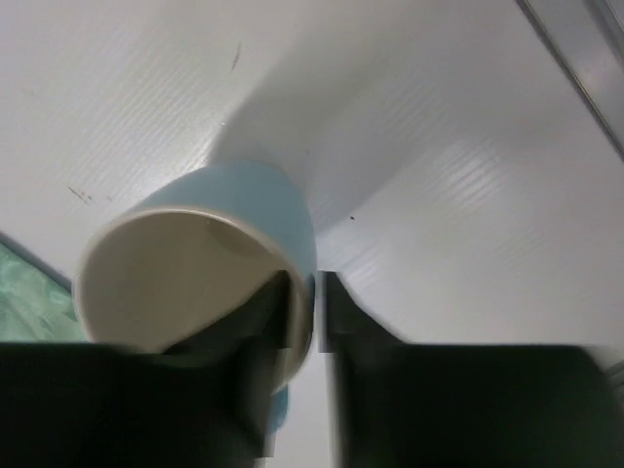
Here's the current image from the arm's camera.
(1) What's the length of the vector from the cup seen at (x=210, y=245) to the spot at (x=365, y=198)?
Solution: Roughly 3.5 in in a straight line.
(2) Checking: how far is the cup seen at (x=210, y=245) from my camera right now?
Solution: The cup seen at (x=210, y=245) sits about 8.1 in away.
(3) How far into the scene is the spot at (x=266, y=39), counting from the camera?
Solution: About 7.3 in from the camera.
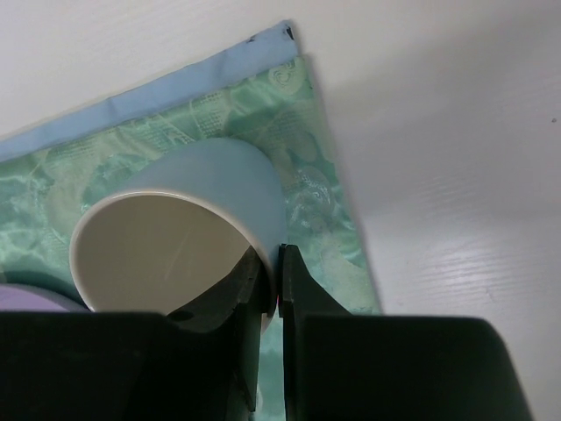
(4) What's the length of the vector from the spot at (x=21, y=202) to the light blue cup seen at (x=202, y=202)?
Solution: Roughly 9.1 in in a straight line.
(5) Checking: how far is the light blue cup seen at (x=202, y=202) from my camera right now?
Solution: The light blue cup seen at (x=202, y=202) sits about 4.6 in away.
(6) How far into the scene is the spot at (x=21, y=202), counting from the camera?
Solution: About 10.4 in from the camera.
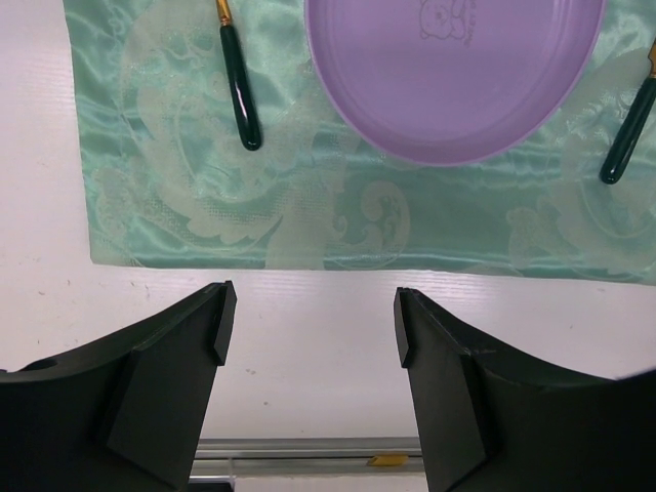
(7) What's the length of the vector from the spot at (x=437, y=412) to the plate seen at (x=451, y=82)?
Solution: Roughly 10.1 in in a straight line.
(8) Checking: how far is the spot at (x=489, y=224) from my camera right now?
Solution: The spot at (x=489, y=224) sits about 12.9 in away.
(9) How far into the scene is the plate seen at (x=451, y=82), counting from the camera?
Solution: About 11.4 in from the camera.
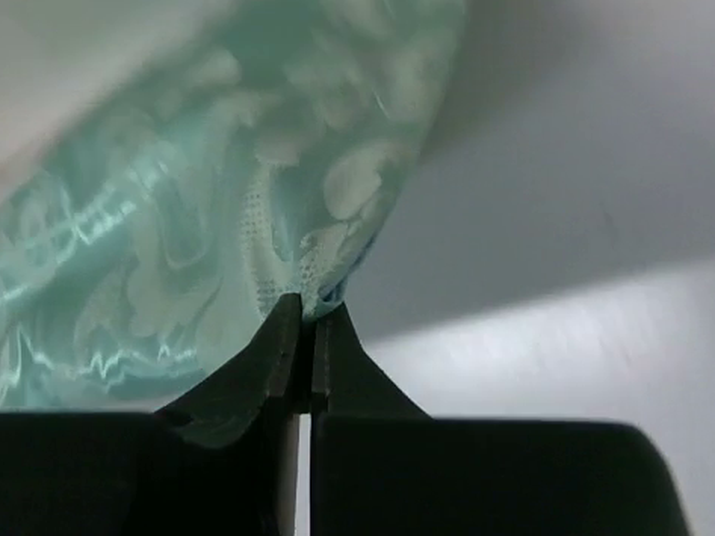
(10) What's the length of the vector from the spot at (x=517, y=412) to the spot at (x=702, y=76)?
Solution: Roughly 8.3 in in a straight line.
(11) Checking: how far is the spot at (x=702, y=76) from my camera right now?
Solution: The spot at (x=702, y=76) sits about 11.9 in away.
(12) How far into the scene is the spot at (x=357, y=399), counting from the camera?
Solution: About 3.3 in from the camera.
